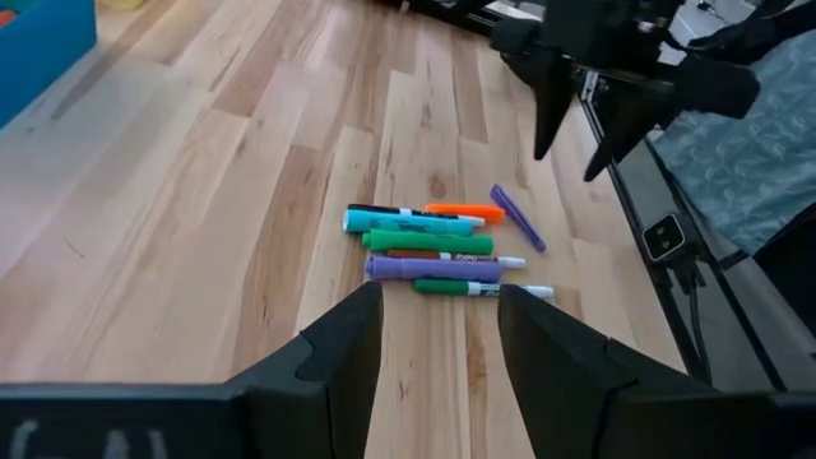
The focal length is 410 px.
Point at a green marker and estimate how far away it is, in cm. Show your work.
Pixel: (380, 240)
Edges: (362, 239), (492, 244)
Apparent span = sqrt((492 - 362)^2 + (244 - 239)^2) = 130 px
Physical span ≈ 12.1 cm
Depth = focal length * physical span / apparent span = 410 * 12.1 / 130 = 38.2 cm
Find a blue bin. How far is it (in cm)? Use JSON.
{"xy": [49, 37], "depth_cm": 33.7}
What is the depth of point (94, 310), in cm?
25.8
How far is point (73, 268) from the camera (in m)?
0.270
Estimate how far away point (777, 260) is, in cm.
207.7
